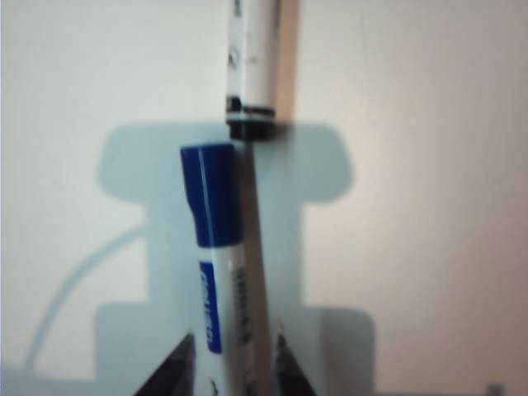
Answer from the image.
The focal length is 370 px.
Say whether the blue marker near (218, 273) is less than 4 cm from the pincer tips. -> yep
